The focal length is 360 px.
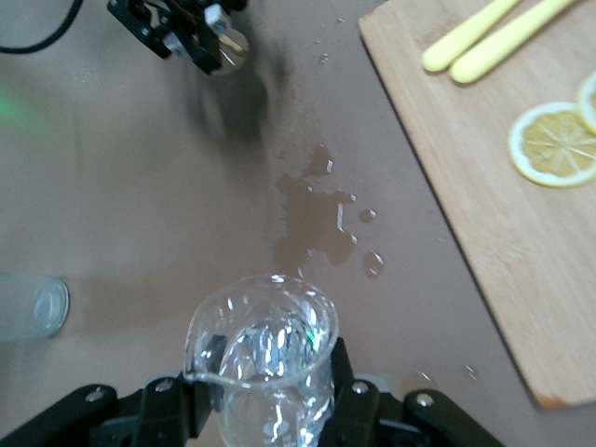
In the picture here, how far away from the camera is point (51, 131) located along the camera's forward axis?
50.2cm

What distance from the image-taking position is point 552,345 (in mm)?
215

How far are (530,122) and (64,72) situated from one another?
593 millimetres

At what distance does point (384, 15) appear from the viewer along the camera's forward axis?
31.2 centimetres

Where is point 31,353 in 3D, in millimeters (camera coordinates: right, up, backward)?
(-314, -150, -416)

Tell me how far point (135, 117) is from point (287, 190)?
239mm

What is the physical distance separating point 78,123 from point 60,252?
0.18 metres

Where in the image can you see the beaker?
(264, 358)

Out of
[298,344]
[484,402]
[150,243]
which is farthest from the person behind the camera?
[150,243]

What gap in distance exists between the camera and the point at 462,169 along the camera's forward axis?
25.8 centimetres

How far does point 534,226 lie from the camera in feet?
0.76

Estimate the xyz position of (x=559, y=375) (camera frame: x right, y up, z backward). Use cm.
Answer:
(15.3, -8.9, -21.1)

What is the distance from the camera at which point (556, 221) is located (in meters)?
0.23

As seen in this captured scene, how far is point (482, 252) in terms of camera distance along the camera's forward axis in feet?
0.79

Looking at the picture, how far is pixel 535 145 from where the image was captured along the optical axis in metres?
0.24

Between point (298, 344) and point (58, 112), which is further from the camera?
point (58, 112)

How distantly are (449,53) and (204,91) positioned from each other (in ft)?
0.84

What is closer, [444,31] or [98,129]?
[444,31]
